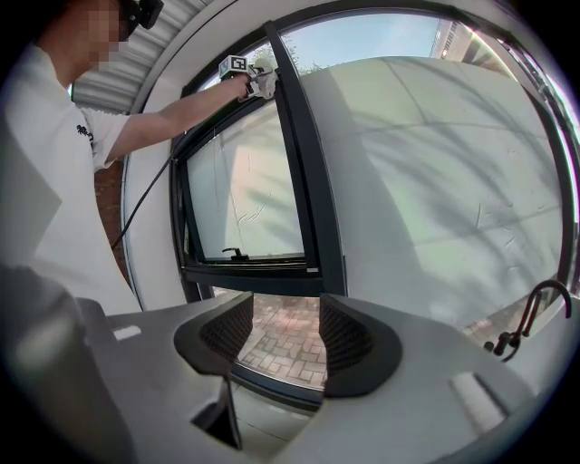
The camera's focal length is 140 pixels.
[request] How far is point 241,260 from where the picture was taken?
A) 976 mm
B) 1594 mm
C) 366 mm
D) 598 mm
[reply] D)
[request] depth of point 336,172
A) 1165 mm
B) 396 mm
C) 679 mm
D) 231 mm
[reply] B)
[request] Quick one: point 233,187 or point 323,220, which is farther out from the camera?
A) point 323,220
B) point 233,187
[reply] B)
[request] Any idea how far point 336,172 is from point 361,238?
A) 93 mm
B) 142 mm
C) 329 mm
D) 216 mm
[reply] D)
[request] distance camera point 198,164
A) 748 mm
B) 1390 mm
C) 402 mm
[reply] A)
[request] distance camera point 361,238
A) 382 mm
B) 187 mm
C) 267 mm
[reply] A)
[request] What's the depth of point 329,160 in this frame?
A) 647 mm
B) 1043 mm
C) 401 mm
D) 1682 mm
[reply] C)
